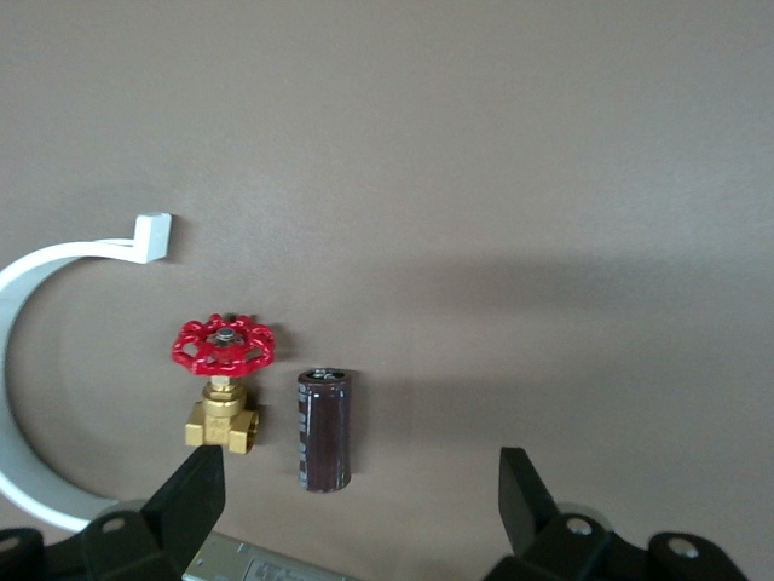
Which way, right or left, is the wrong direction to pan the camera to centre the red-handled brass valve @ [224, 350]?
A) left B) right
B
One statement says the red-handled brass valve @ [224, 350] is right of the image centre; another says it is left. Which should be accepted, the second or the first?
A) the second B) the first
A
